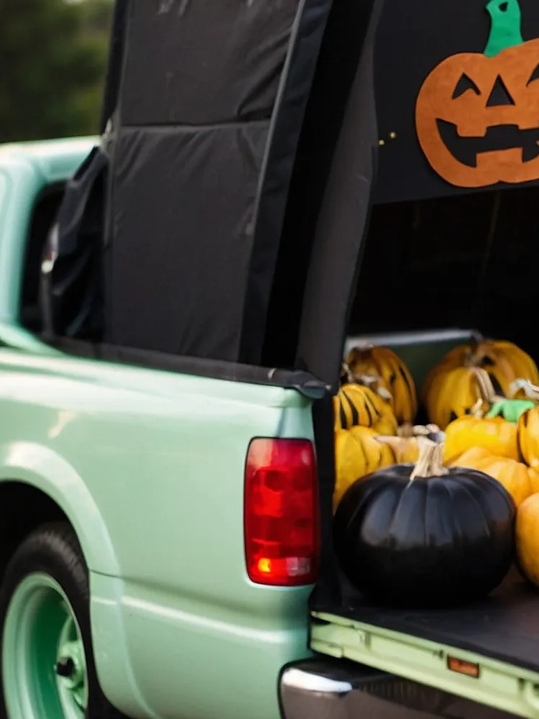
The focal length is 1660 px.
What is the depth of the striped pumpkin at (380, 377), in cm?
574.6
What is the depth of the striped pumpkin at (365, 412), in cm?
512.1
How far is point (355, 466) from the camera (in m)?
4.73
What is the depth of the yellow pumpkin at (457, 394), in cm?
562.9
